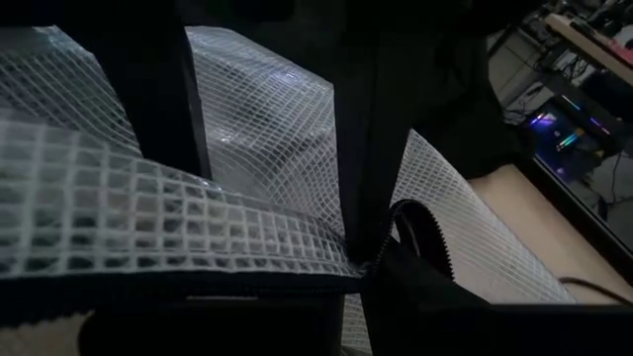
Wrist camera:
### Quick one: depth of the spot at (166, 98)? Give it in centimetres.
7.6

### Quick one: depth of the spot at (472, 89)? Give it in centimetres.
28.0

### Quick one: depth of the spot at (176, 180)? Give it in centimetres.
6.7

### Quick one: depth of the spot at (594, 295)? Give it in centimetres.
29.2

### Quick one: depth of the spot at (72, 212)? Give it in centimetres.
5.3

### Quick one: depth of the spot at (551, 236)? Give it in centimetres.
32.7

